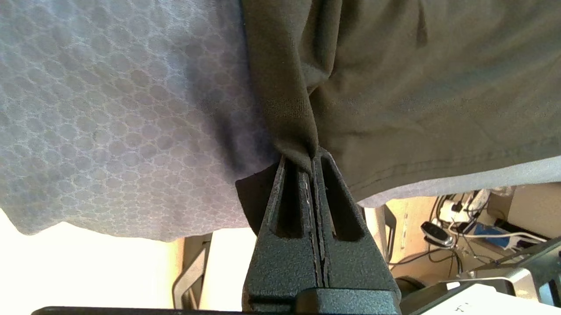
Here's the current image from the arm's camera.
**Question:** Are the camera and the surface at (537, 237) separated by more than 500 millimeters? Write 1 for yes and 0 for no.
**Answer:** 1

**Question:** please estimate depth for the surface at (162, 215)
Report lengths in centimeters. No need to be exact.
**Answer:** 16 centimeters or so.

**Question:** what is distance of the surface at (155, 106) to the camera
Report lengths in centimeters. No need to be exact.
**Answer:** Looks like 12 centimeters.

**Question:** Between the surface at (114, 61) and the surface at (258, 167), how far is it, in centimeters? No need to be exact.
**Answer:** Roughly 8 centimeters.

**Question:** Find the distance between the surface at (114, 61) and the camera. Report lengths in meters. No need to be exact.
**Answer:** Somewhere near 0.10 meters.

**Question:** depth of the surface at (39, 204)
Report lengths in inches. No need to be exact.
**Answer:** It's roughly 5 inches from the lens.

